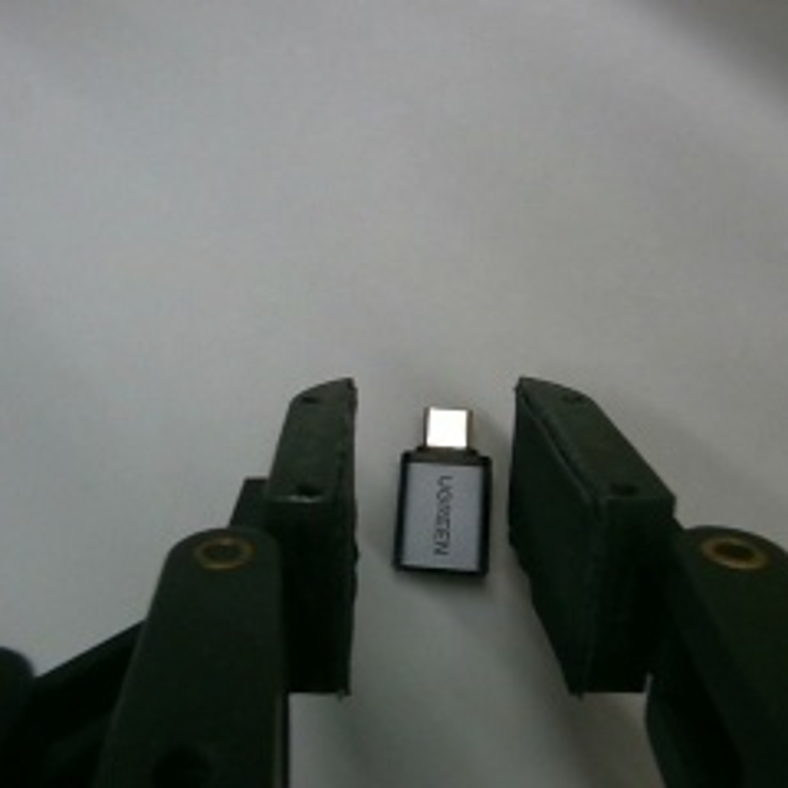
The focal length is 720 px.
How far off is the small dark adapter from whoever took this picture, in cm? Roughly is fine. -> Roughly 11 centimetres
